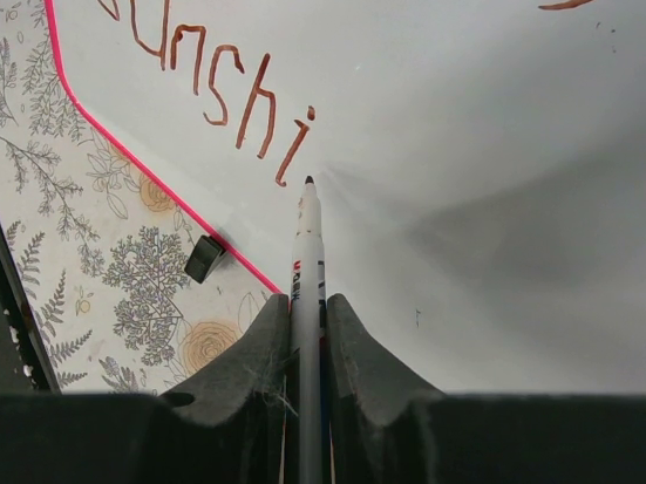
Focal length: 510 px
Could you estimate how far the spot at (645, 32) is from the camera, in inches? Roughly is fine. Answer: 4 in.
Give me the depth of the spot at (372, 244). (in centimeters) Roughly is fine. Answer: 20 cm.
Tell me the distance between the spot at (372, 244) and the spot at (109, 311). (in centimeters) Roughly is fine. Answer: 20 cm.
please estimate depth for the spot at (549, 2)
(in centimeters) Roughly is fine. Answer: 12 cm.
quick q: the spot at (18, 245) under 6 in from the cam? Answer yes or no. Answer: No.
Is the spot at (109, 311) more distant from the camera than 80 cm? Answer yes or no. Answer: No.
